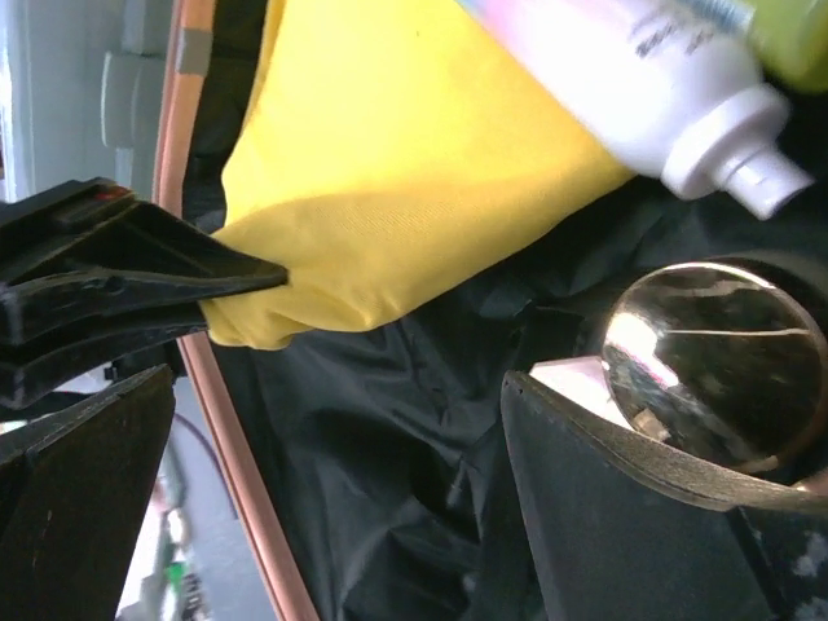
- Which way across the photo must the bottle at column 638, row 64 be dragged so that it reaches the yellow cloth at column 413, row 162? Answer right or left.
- Left
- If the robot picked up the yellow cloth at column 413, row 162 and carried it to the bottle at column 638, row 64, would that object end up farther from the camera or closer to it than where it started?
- Closer
